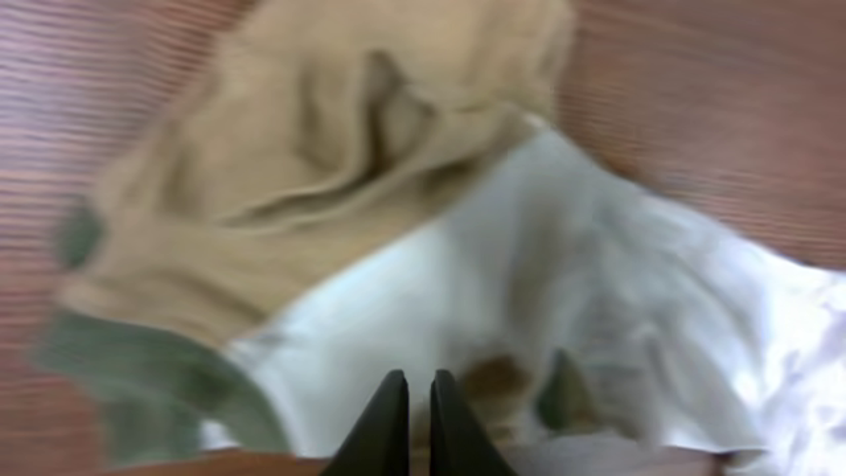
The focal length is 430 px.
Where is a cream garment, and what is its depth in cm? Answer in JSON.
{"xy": [569, 263], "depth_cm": 16.1}
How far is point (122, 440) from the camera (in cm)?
12.5
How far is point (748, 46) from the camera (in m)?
0.17
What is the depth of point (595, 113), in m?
0.15
